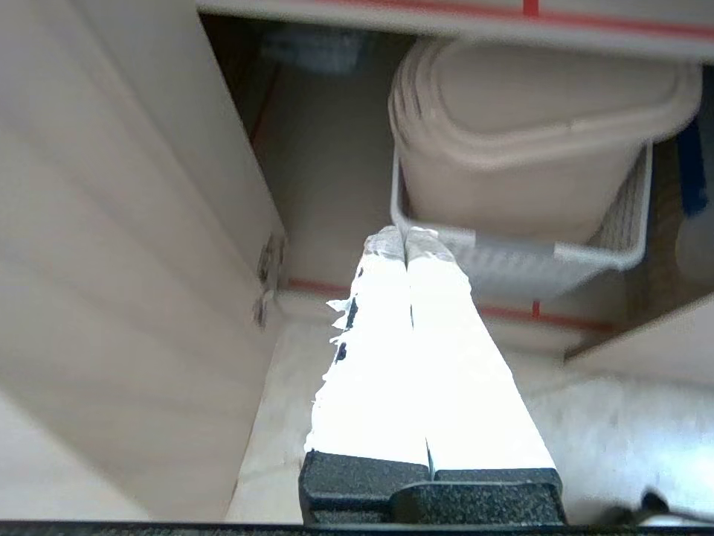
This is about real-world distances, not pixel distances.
(1) Give an estimate of the distance between the spot at [451, 176] and the spot at [516, 265]. Answer in a sentence.
Solution: They're about 0.163 meters apart.
(2) depth check: the spot at [706, 383] vs the spot at [516, 265], which is farther
Answer in a sentence.
Solution: It's the spot at [706, 383].
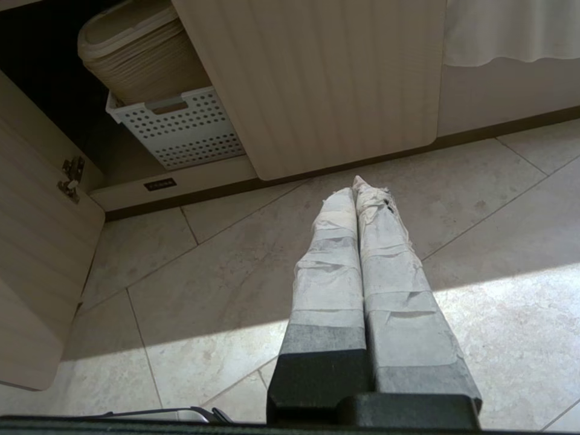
(3) Give an estimate of the distance between the spot at [12, 325] and the spot at [518, 353]. Answer in a sentence.
Solution: They're about 0.882 meters apart.
(4) depth check: the spot at [61, 237] vs the spot at [518, 353], which is farther
Answer in a sentence.
Solution: It's the spot at [61, 237].
